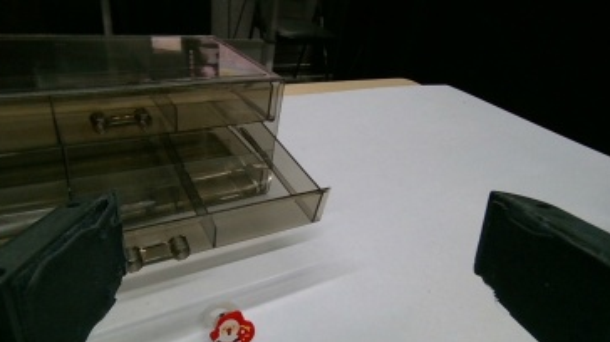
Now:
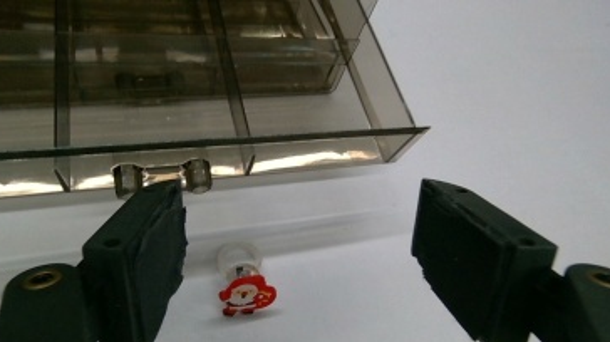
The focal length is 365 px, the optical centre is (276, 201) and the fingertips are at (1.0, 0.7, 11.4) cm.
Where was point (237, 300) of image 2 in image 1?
[224, 338]
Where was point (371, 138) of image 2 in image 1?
[293, 202]
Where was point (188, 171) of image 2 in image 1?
[172, 245]
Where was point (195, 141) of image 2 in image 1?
[170, 221]
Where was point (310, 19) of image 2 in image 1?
[239, 148]
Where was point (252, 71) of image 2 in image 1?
[205, 185]
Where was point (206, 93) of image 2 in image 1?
[174, 209]
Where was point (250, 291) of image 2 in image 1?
[233, 327]
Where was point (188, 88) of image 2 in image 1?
[159, 207]
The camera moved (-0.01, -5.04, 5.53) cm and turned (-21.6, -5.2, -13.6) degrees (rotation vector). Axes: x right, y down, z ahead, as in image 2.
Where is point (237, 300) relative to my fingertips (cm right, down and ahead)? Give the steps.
Same point in image 1: (224, 338)
Lens distortion: small
With the camera's turn undone = (224, 338) rotated by (21.6, 5.2, 13.6) degrees = (247, 184)
Shift in y = 184 − 300 = -116 px
Pixels from centre = 184 − 201 = -17 px
Depth = (focal length × move down − pixels from centre × move ahead) ÷ shift = (365 × (-5.04) − (-17) × 5.53) ÷ (-116) = (-1839.6 − (-94.01)) ÷ (-116) = -1745.59 ÷ (-116) = 15.0 cm
Right of the camera = (x − centre x) × depth ÷ focal length = (237 − 276) × 15.0 ÷ 365 = -1.6 cm
Down from the camera = (y − centre y) × depth ÷ focal length = (300 − 201) × 15.0 ÷ 365 = 4.1 cm
From the fingertips = (right, down, depth) − fingertips = (-1.6, 4.1, 15.0) − (1.0, 0.7, 11.4) = (-2.6, 3.4, 3.6) cm
If I closed now, would that point be between the fingertips? no
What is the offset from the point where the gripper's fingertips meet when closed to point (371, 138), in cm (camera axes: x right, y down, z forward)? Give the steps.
Same point in image 1: (293, 202)
Lens distortion: small
With the camera's turn undone = (293, 202) rotated by (21.6, 5.2, 13.6) degrees = (346, 67)
Shift in y = 67 − 138 = -71 px
Pixels from centre = 67 − 201 = -134 px
Depth = (focal length × move down − pixels from centre × move ahead) ÷ shift = (365 × (-5.04) − (-134) × 5.53) ÷ (-71) = (-1839.6 − (-741.02)) ÷ (-71) = -1098.58 ÷ (-71) = 15.5 cm
Right of the camera = (x − centre x) × depth ÷ focal length = (371 − 276) × 15.5 ÷ 365 = 4.0 cm
Down from the camera = (y − centre y) × depth ÷ focal length = (138 − 201) × 15.5 ÷ 365 = -2.7 cm
From the fingertips = (right, down, depth) − fingertips = (4.0, -2.7, 15.5) − (1.0, 0.7, 11.4) = (3.0, -3.4, 4.1) cm
If I closed now, would that point be between the fingertips? no
